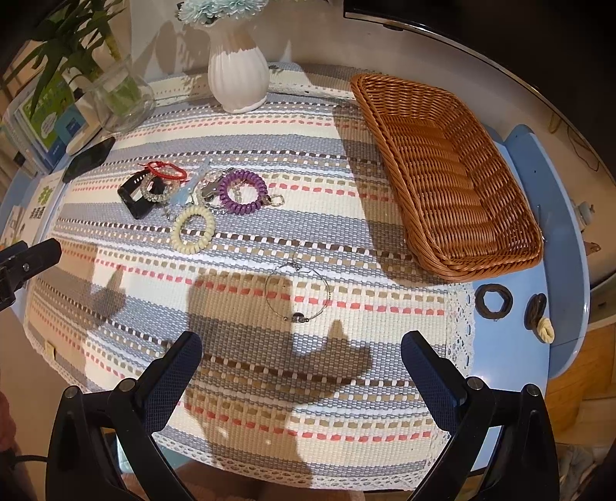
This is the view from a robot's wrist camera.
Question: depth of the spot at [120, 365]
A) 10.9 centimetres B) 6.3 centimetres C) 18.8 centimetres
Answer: C

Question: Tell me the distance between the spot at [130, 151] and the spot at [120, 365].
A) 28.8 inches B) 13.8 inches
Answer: B

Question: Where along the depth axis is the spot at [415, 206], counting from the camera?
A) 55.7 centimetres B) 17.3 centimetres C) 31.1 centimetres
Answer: B

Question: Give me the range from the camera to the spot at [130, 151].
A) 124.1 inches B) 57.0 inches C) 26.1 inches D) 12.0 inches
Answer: D

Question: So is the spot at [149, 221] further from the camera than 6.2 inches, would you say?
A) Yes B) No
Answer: A

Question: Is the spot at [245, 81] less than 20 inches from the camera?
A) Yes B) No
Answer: A

